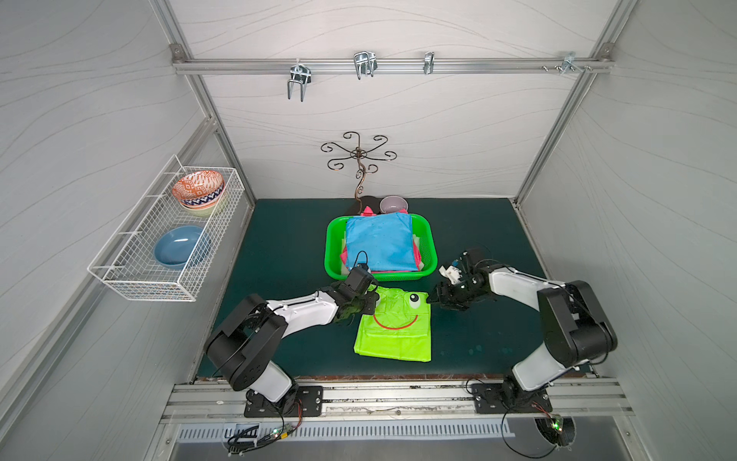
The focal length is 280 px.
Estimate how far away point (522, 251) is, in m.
1.09
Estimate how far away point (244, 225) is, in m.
1.20
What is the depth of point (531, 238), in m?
1.16
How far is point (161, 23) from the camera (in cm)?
73.0
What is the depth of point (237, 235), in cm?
115.7
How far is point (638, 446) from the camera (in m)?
0.70
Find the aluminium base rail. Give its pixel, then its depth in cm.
(342, 398), 76.7 cm
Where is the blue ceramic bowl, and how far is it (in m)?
(173, 248), 0.668 m
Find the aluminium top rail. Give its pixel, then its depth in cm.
(179, 65), 77.7 cm
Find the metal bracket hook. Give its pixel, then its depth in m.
(568, 63), 0.778 m
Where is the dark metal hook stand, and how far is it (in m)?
(359, 154), 0.933 m
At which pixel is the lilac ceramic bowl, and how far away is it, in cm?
(388, 204), 115.3 cm
